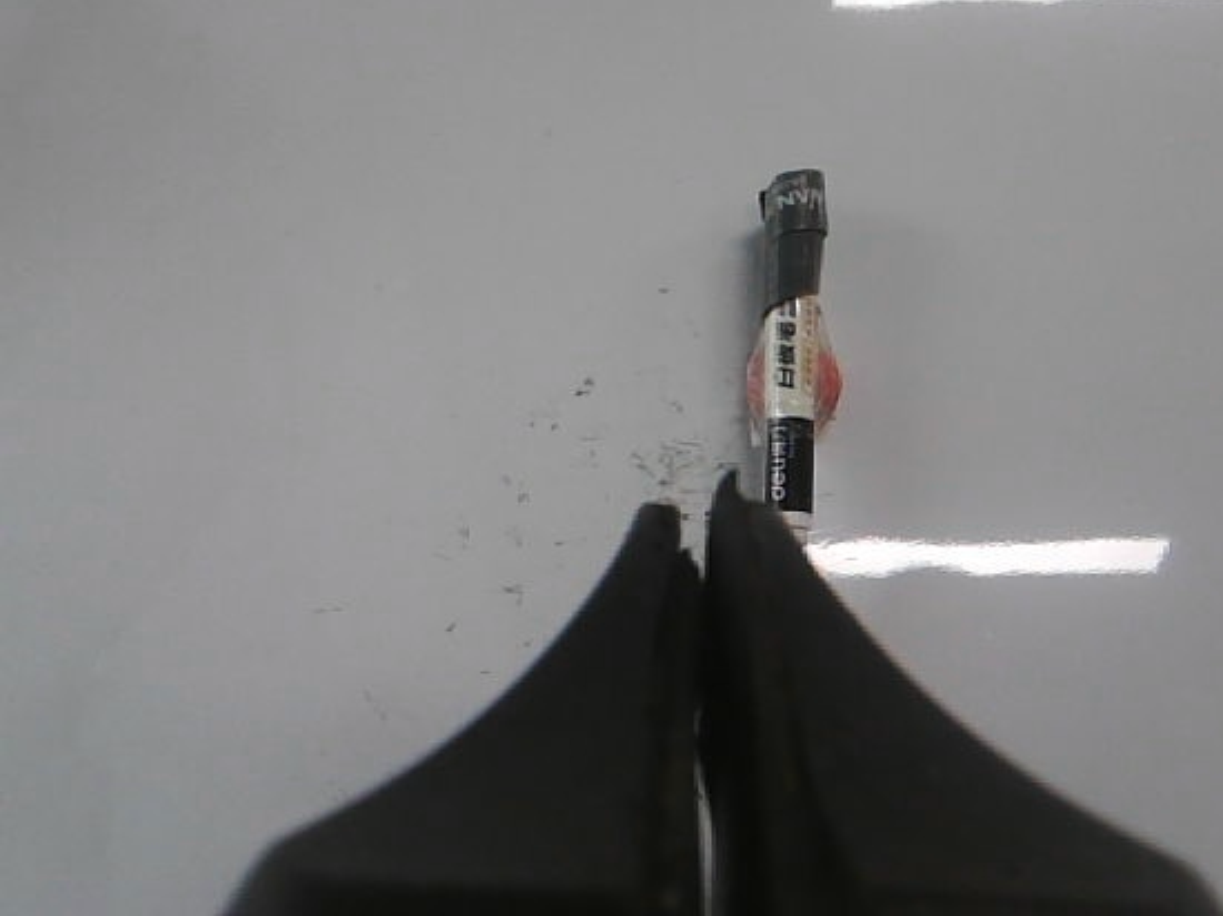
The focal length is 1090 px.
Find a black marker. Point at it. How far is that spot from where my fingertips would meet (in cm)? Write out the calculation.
Where the fingertips would meet: pixel (709, 649), depth ≈ 11.6 cm
Black marker: pixel (792, 203), depth ≈ 34.2 cm
Ahead = object depth - fingertip depth = 34.2 - 11.6 = 22.6 cm
Right of the fingertips ≈ 2.5 cm
Down from the fingertips ≈ -7.5 cm
Distance = √(ahead² + right² + down²) = √(22.6² + 2.5² + (-7.5)²) = 23.9 cm
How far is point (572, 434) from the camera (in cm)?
35.3
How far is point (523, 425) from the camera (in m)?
0.354
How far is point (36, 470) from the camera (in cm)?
35.4
